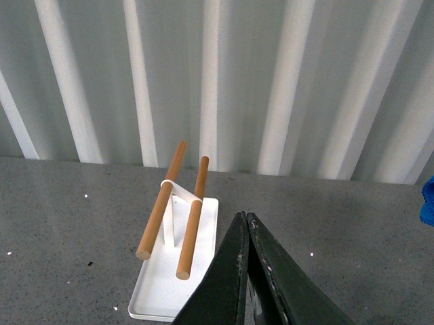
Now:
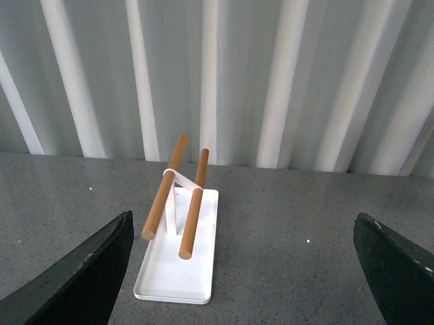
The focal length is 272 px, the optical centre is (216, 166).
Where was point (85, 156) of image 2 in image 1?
[81, 161]
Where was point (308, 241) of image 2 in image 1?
[311, 254]
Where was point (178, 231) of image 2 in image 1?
[176, 243]
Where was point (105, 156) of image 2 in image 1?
[101, 161]
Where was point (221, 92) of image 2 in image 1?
[222, 97]
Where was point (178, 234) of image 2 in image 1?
[176, 246]
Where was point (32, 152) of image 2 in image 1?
[26, 157]
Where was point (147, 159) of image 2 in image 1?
[145, 165]
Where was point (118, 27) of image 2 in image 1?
[115, 29]
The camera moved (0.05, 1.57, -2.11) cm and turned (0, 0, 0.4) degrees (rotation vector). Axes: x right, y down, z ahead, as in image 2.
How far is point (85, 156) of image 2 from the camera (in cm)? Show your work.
In image 1: (81, 161)
Lens distortion: small
Corrected for the turn = (81, 161) rotated by (0, 0, -0.4) degrees = (81, 162)
Parallax in y = 162 - 156 = 6 px, too small to triangulate
Depth by eye ≈ 69.6 cm
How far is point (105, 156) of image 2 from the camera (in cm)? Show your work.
In image 1: (101, 161)
Lens distortion: small
Corrected for the turn = (101, 161) rotated by (0, 0, -0.4) degrees = (101, 162)
Parallax in y = 162 - 156 = 6 px, too small to triangulate
Depth by eye ≈ 68.6 cm
